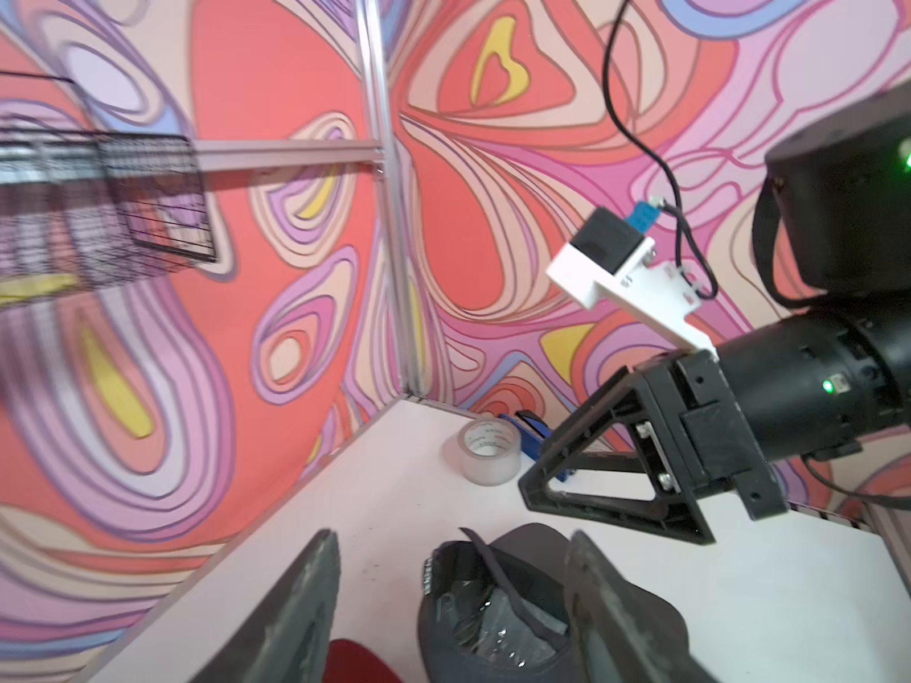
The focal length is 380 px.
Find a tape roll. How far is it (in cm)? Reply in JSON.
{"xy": [487, 439], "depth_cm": 61.3}
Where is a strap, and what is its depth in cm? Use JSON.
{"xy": [541, 629], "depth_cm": 30.0}
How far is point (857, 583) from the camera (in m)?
0.40
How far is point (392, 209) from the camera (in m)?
0.72
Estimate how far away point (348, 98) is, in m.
0.64
